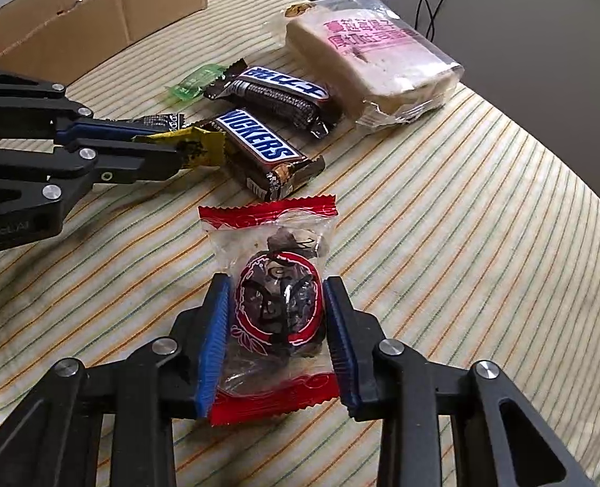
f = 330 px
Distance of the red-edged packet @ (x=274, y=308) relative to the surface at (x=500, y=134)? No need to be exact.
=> 8 inches.
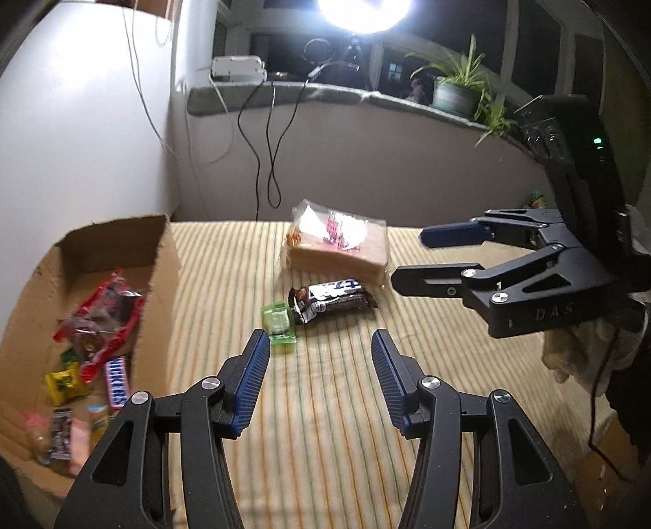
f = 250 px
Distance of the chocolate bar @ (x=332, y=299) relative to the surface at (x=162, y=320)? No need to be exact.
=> 6 inches.
